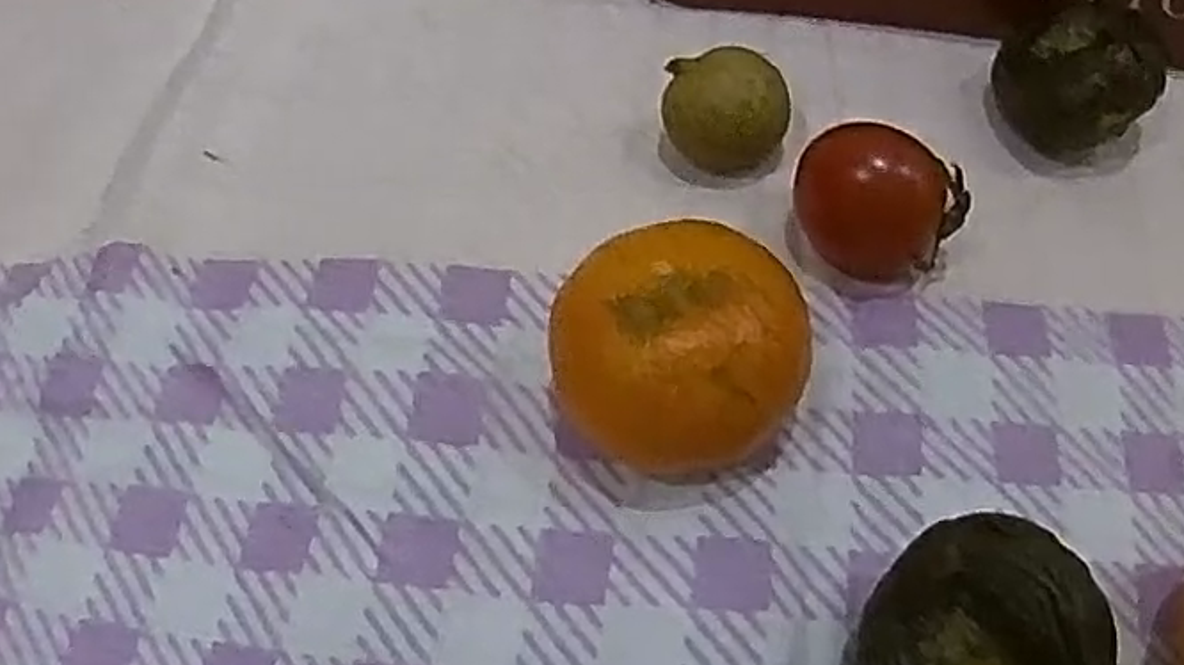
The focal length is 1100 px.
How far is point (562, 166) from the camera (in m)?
0.225
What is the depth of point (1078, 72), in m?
0.201
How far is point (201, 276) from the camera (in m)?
0.214
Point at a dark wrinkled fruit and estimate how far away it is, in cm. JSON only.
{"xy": [984, 630], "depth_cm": 14.5}
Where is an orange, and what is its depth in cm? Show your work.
Location: (676, 333)
Opposite edges: (551, 370), (809, 327)
Size in the image = sqrt((809 - 551)^2 + (370 - 327)^2) = 262 px
True size ≈ 4.1 cm
Distance = focal length * true size / size in the image = 1100 * 4.1 / 262 = 17.2 cm
